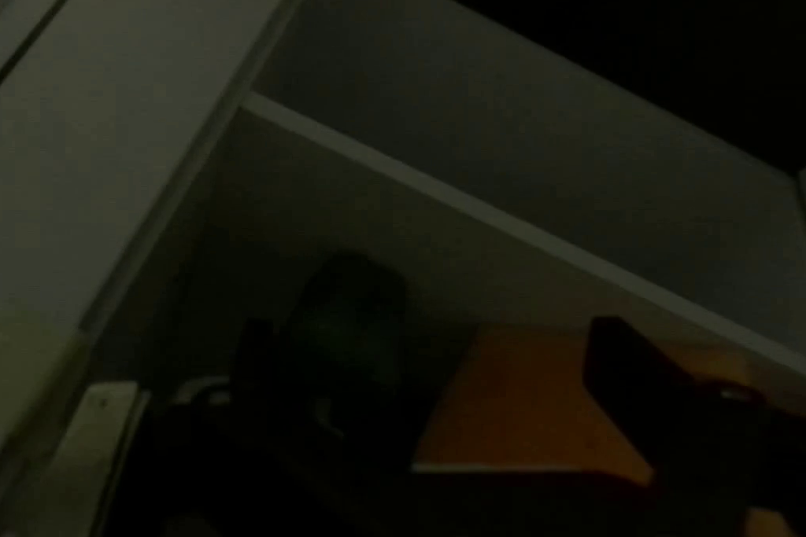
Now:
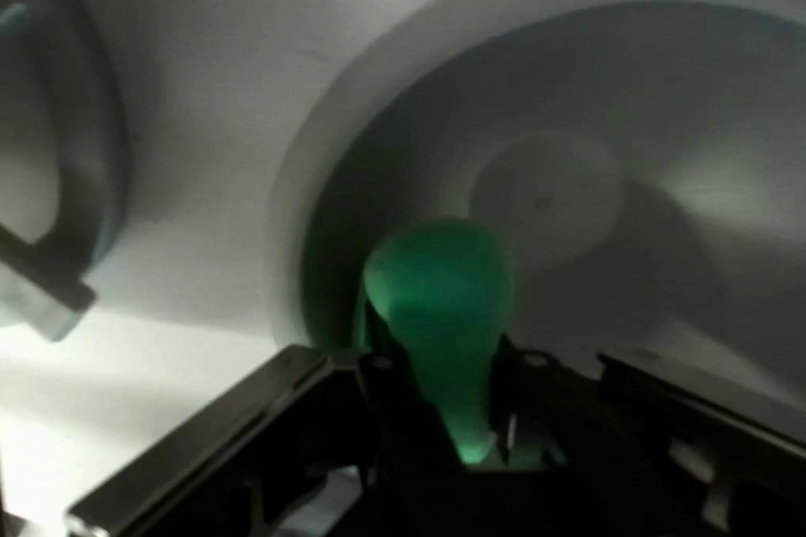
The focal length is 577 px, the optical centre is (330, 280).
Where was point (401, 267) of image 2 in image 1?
moved
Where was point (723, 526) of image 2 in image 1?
on the gripper
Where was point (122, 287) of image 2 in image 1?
out of view
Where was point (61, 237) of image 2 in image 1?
out of view
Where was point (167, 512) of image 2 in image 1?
on the gripper
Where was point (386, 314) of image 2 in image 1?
moved
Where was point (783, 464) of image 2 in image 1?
on the gripper
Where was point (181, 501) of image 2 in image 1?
on the gripper
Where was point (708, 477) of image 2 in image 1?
on the gripper
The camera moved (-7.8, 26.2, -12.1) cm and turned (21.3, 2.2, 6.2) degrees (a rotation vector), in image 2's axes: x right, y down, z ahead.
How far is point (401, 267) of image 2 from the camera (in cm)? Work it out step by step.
Match in image 1: it moved, so can't triangulate
Estimated depth: about 13.0 cm
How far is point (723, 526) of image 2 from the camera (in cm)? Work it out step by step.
Match in image 1: it moves with the camera, so can't triangulate
Estimated depth: about 10.2 cm
